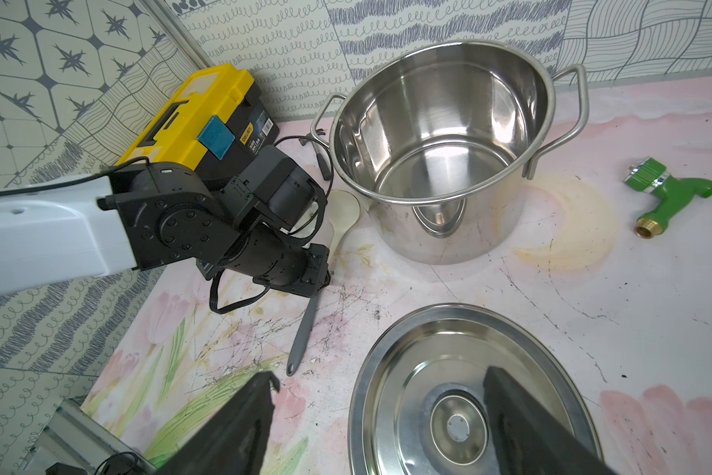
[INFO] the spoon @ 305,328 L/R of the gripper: left
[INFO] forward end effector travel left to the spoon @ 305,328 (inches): 9.6
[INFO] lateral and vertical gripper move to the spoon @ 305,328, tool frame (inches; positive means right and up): [-4.5, -8.7]
